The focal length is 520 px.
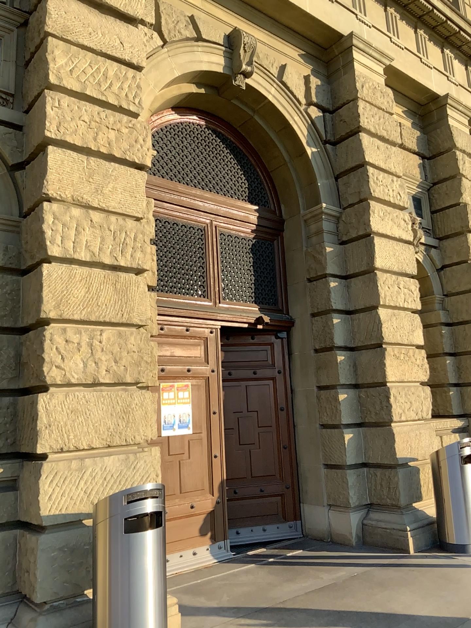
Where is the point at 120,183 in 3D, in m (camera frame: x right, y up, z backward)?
(-1.04, 1.12, -4.74)

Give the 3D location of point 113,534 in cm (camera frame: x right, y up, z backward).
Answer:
(-80, -149, -343)

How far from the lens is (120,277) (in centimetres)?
453

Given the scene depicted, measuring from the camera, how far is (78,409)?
13.4ft

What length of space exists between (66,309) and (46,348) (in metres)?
0.34

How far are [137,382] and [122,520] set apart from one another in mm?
1275

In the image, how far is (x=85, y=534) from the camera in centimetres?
391

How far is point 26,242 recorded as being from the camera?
183 inches

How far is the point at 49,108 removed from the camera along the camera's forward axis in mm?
4363

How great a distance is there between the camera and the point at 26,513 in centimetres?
395

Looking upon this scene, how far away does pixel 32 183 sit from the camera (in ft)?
15.4

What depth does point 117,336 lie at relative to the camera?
14.5 feet

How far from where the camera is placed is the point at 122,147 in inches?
189

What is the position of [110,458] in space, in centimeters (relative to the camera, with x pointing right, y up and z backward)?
(-99, -121, -418)
